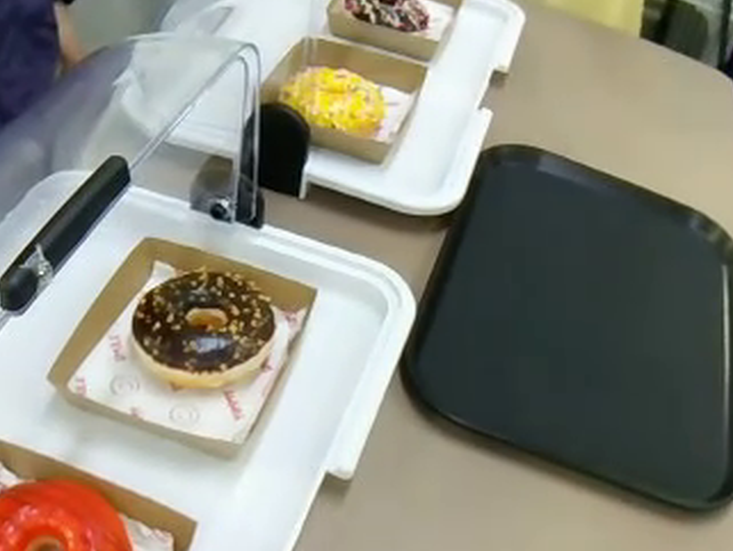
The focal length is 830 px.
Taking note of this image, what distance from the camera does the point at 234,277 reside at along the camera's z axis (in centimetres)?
55.9

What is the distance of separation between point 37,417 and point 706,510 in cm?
45.0

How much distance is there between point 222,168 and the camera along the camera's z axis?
2.059 feet

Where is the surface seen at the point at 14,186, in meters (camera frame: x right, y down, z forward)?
(-0.162, -0.044, 0.361)

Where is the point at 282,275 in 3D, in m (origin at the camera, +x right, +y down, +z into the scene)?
(-0.058, 0.000, 0.568)

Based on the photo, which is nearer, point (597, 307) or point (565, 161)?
point (597, 307)

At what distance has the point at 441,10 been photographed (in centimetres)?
95.9

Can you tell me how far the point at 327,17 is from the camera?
0.91 metres

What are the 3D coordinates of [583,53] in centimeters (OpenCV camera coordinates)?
(27.0, -27.4, 97.9)

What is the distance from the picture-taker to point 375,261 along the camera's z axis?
60.5cm

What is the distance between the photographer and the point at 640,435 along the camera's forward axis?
0.57 metres

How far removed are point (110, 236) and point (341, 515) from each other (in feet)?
0.90

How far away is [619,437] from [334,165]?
328 mm

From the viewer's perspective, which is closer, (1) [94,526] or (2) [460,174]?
(1) [94,526]

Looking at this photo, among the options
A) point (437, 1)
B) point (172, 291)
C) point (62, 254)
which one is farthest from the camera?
point (437, 1)

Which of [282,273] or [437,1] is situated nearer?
[282,273]

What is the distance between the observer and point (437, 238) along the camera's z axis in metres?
0.68

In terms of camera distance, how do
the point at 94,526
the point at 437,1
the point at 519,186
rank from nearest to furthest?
the point at 94,526, the point at 519,186, the point at 437,1

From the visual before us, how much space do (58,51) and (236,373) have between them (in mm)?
396

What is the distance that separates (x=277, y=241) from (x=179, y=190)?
101 millimetres

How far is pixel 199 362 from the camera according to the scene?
1.657ft

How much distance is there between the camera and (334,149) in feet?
2.36

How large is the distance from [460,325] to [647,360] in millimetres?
154
